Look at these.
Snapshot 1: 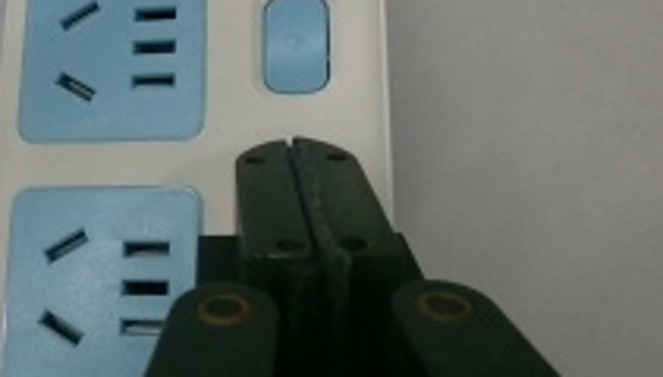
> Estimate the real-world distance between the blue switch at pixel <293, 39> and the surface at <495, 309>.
6.5 centimetres
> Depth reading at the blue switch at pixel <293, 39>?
12.0 centimetres
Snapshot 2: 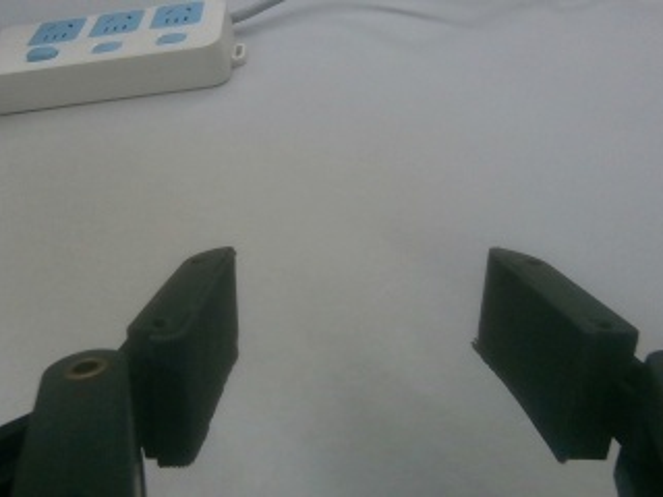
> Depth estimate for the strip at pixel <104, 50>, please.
27.0 centimetres
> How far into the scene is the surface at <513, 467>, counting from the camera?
14.3 centimetres
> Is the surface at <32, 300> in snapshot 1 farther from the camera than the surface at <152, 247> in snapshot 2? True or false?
False
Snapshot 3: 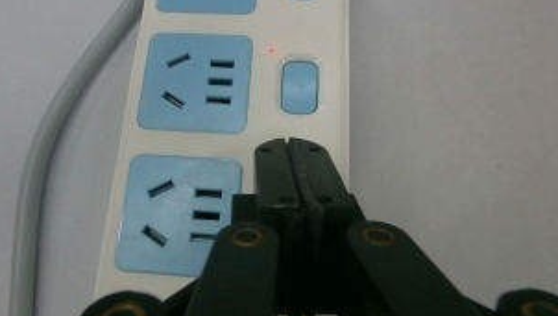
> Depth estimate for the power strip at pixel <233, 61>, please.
13.0 centimetres
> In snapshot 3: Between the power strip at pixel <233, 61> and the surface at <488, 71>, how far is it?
10.4 centimetres
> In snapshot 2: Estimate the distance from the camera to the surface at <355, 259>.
19.6 centimetres
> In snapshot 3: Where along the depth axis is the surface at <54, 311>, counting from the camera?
13.6 centimetres
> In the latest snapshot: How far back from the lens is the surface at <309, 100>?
12.8 centimetres
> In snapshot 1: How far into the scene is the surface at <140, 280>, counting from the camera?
11.3 centimetres
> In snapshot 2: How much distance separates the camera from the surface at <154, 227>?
21.6 centimetres
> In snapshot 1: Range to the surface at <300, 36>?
12.1 centimetres
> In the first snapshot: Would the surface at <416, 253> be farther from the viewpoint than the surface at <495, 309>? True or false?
True
